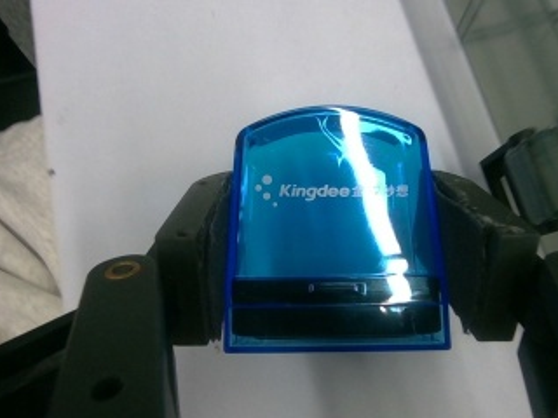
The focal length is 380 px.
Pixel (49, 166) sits 13.5 cm from the camera.
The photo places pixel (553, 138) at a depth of 8.6 cm.
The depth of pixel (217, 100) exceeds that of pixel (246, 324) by 5.1 cm.
